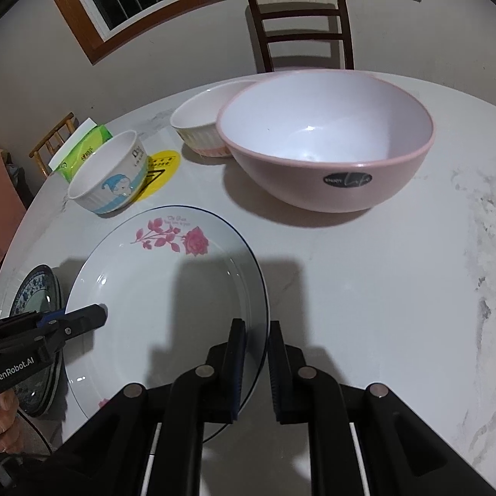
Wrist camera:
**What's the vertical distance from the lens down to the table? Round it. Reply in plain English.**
The camera is at 15 cm.

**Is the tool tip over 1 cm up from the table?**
Yes.

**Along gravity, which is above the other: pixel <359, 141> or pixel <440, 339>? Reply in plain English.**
Pixel <359, 141> is higher.

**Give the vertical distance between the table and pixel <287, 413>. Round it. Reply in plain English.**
Its height is 7 cm.

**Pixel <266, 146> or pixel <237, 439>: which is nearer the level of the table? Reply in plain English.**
Pixel <237, 439> is lower.

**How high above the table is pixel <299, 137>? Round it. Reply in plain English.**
Its height is 3 cm.

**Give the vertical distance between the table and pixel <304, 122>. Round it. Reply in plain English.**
Its height is 4 cm.

